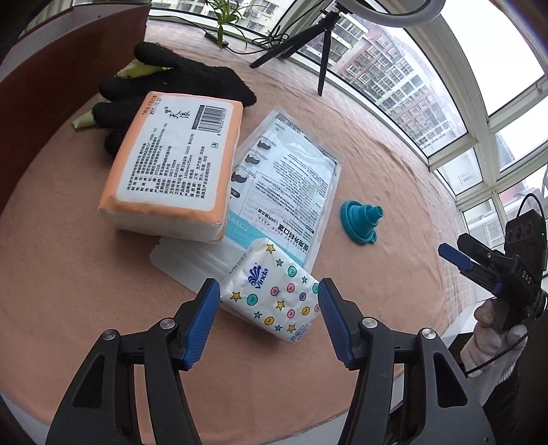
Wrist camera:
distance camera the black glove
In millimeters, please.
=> About 175 mm
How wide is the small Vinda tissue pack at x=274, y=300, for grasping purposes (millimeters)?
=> About 53 mm
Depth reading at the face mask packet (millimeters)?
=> About 201 mm
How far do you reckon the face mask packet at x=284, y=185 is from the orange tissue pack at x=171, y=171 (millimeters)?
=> About 115 mm
